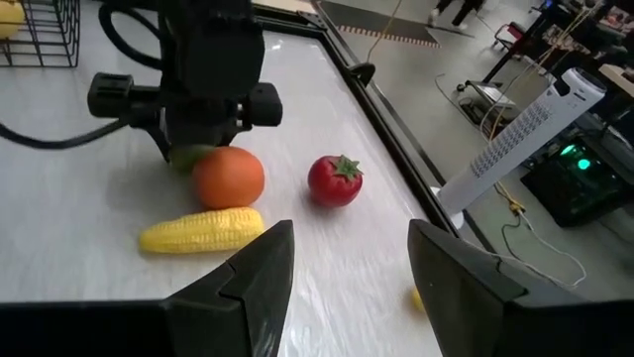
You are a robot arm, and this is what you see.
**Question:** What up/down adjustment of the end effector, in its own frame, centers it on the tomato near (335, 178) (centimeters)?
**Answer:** 9 cm down

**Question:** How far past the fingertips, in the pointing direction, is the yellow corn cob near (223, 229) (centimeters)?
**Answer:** 18 cm

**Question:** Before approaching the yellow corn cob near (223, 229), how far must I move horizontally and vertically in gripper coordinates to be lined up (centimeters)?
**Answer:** 11 cm to the left, 10 cm down

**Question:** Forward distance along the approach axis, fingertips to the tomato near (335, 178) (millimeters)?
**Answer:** 281 mm

